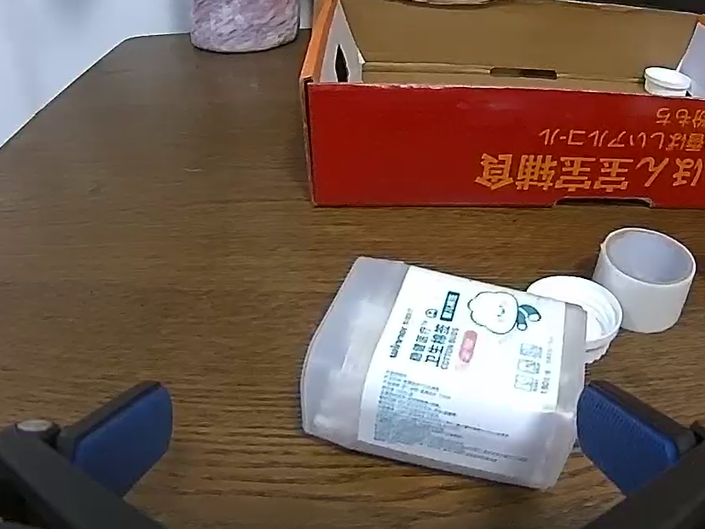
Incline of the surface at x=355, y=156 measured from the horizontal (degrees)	86°
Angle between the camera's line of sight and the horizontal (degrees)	36°
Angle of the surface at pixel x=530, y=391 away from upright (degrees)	85°
